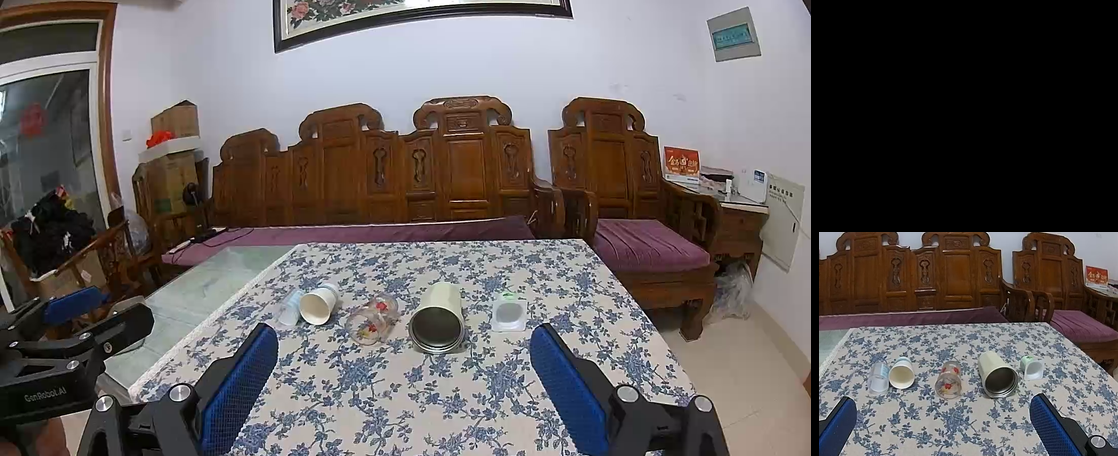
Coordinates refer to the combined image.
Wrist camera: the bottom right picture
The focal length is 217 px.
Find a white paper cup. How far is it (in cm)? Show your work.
Position in the image: (902, 374)
Opposite edges: (896, 360), (905, 388)
Size in the image = √((905 − 896)² + (388 − 360)²) = 29 px
Actual size ≈ 8.1 cm
Distance = focal length × actual size ÷ size in the image = 217 × 8.1 ÷ 29 = 60.6 cm
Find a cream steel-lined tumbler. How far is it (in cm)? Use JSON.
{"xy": [997, 375], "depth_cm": 55.2}
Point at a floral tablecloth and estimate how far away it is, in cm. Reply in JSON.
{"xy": [944, 449], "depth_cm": 38.7}
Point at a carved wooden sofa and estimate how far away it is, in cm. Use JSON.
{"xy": [888, 280], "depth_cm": 158.4}
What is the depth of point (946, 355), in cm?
74.6
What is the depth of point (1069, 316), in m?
1.418
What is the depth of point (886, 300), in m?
1.607
